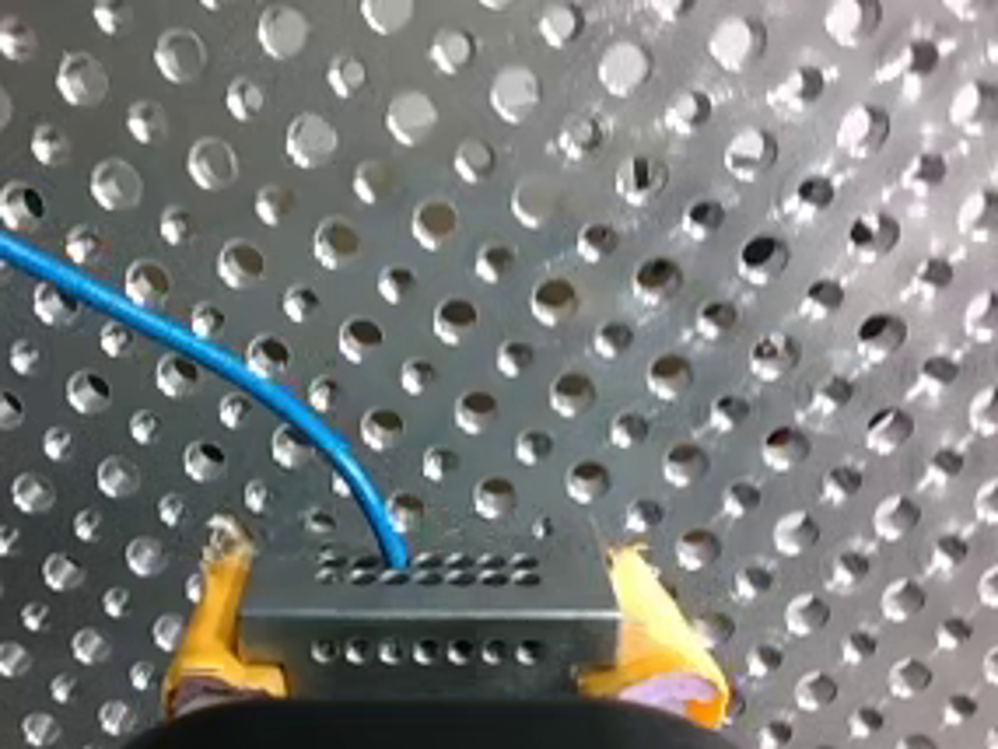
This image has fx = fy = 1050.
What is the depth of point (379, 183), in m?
0.206
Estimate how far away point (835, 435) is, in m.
0.216
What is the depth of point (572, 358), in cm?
21.4
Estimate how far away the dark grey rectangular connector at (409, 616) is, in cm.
12.0
